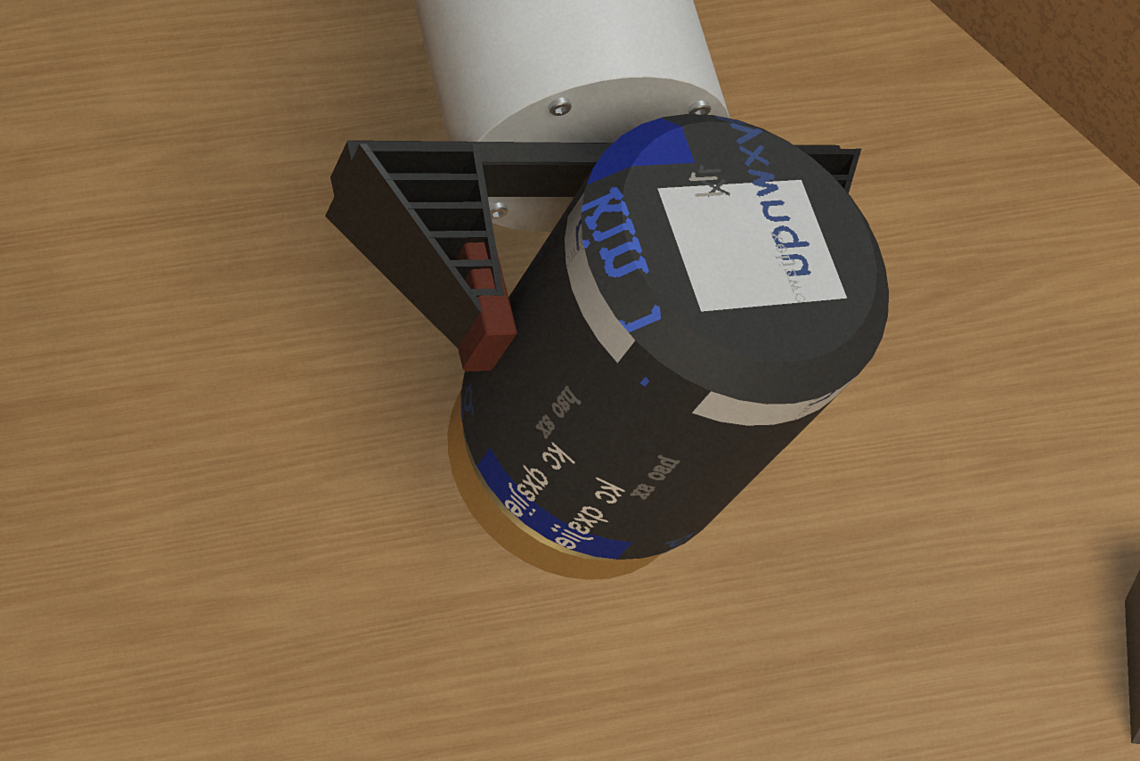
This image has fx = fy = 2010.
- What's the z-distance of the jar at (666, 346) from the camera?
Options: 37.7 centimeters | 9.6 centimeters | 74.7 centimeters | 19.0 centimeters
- 37.7 centimeters
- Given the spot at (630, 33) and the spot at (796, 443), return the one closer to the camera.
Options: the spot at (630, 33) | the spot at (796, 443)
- the spot at (630, 33)
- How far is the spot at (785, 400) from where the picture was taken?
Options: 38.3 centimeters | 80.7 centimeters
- 38.3 centimeters
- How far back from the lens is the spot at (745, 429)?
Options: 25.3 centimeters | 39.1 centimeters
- 39.1 centimeters
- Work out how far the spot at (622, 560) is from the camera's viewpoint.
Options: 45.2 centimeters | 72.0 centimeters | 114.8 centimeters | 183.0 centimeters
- 45.2 centimeters
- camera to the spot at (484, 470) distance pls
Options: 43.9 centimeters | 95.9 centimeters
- 43.9 centimeters
